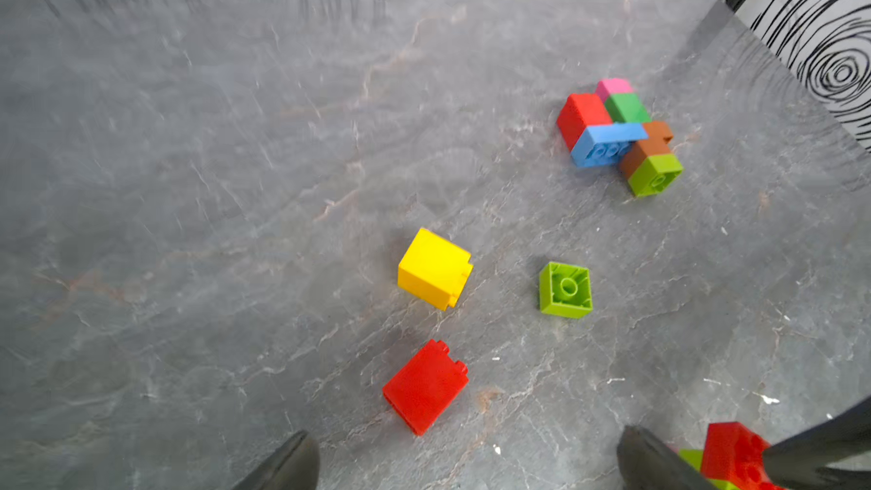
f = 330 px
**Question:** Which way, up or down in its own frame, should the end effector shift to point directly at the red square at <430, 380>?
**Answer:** down

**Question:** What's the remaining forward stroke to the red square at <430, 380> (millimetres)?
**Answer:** ~75 mm

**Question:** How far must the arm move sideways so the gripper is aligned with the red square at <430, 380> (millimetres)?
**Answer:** left by 20 mm

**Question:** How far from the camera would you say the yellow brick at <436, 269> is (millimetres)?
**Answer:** ~214 mm

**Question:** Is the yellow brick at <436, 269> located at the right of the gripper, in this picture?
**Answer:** no

